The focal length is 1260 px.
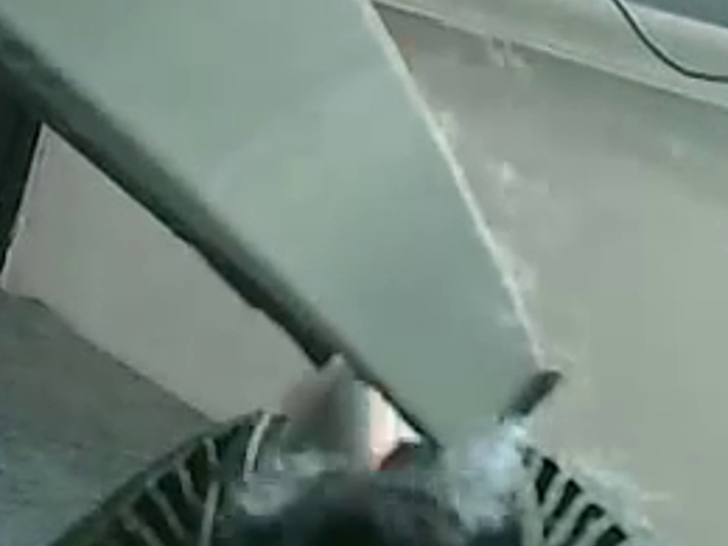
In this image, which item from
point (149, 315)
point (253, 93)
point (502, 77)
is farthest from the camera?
point (149, 315)

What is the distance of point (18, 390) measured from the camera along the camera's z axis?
2.107ft

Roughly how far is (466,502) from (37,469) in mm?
483

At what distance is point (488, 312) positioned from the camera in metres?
0.100

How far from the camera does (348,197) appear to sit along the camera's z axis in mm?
94

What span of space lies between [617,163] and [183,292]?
26.6 centimetres

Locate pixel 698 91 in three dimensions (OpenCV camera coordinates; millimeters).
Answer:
(136, -74, 502)

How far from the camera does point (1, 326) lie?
724 mm

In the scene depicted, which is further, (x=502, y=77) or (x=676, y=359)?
(x=502, y=77)

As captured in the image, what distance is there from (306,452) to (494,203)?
1.539 feet

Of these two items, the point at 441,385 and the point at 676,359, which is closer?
the point at 441,385

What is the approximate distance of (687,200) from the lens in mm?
515

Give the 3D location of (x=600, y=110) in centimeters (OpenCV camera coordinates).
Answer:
(10.3, -7.1, 54.1)

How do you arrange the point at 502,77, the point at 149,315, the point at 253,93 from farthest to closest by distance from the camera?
the point at 149,315
the point at 502,77
the point at 253,93

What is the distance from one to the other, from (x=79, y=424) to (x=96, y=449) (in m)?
0.026

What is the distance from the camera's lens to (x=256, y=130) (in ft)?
0.298

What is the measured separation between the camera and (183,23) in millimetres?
87

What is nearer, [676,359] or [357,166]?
[357,166]

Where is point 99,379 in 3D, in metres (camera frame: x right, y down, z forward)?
(-0.140, 0.056, 0.686)

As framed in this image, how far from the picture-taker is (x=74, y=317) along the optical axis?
0.746m

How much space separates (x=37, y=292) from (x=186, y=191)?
69.9 centimetres

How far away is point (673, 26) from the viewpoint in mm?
506

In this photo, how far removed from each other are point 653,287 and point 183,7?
0.457 metres
